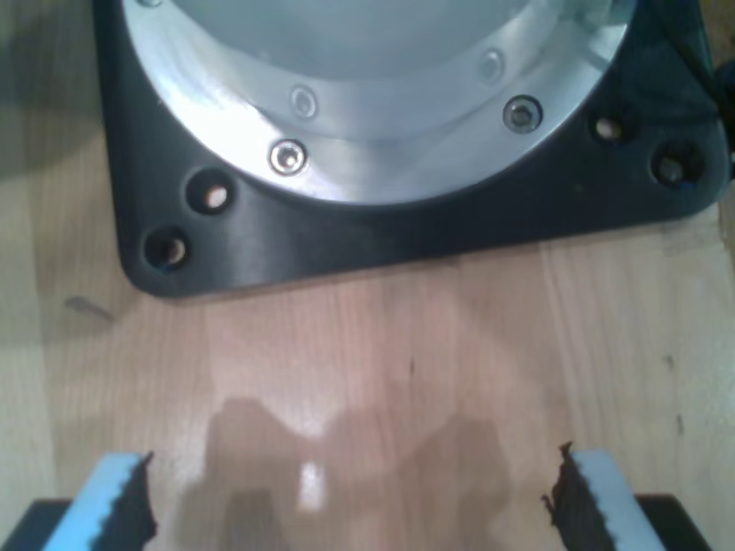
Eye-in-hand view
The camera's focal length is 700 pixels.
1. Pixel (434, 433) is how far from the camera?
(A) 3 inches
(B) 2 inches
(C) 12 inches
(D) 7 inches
D
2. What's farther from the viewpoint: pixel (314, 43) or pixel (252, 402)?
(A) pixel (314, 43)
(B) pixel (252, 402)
B
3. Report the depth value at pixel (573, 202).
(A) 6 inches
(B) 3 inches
A
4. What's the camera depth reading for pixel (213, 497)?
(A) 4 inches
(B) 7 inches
B
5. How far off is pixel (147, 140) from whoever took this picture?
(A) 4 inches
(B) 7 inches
B
